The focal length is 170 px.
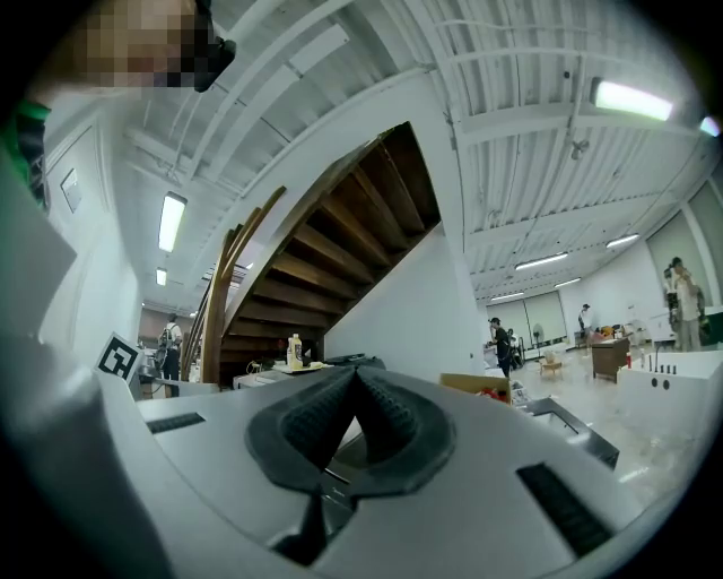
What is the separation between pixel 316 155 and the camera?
95.4cm

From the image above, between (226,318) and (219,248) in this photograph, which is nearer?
(226,318)

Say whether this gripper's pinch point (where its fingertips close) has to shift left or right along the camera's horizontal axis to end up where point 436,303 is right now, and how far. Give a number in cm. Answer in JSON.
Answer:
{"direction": "right", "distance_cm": 82.6}

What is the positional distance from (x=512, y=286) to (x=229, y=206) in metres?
6.56

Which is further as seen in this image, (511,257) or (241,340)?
(511,257)

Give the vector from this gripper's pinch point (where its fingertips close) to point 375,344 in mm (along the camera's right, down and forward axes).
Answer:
(195, 630, 1799)

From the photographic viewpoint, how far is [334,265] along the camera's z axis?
1.54 meters

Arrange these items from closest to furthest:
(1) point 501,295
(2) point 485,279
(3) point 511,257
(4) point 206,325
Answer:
(4) point 206,325 < (3) point 511,257 < (2) point 485,279 < (1) point 501,295

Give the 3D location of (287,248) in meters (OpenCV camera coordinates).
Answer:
(-0.544, -0.282, 1.222)

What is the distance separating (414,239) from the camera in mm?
1920

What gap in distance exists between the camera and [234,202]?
1.51 metres

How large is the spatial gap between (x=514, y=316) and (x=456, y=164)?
19.386ft

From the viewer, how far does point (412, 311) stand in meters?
1.80

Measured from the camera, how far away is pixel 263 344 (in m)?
1.83

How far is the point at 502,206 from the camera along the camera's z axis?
1668mm

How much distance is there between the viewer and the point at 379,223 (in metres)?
1.48

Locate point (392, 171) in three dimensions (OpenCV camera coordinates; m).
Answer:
(0.248, -0.852, 1.124)

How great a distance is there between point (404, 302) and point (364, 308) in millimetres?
511

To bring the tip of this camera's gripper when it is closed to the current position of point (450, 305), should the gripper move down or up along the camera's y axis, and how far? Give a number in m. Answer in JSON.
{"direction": "down", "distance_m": 0.161}

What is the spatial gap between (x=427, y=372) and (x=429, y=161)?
1.88 metres

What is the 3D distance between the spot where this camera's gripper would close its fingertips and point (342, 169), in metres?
1.12

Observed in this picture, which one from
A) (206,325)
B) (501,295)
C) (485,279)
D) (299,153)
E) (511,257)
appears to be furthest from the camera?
(501,295)

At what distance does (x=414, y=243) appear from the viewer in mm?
1905

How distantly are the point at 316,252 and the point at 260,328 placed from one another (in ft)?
3.50

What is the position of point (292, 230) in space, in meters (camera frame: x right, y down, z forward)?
(-0.434, -0.356, 1.030)

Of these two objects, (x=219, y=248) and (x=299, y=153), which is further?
(x=219, y=248)

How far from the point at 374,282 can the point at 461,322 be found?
106.6cm
